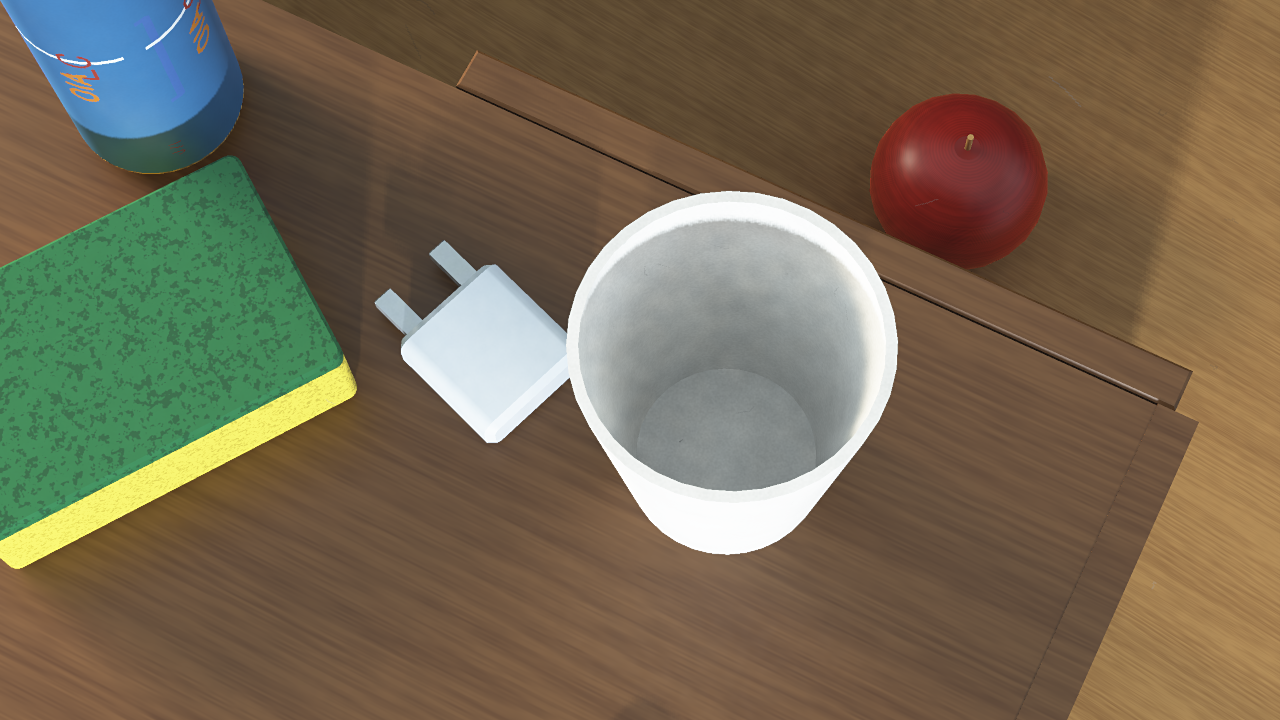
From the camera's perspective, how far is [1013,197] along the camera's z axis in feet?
2.96

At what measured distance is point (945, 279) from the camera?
2.223ft

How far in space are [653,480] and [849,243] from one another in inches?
3.16

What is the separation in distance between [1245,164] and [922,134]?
0.522 ft

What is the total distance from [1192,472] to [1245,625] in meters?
0.07

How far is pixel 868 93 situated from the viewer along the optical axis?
3.228 feet

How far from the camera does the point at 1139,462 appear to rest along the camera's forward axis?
0.66 m

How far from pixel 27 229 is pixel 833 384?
25.4 cm

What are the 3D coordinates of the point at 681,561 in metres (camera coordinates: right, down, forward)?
(0.012, 0.058, 0.650)

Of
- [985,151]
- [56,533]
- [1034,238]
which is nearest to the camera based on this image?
[56,533]

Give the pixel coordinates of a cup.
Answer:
[731,363]

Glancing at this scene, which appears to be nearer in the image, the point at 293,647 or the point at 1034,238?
the point at 293,647

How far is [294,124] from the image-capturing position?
699mm

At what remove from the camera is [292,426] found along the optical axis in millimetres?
663

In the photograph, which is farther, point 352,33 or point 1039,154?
point 352,33

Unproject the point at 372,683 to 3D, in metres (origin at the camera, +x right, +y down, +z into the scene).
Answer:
(-0.076, 0.092, 0.640)

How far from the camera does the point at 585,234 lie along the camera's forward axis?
68.5cm

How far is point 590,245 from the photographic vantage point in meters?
0.68
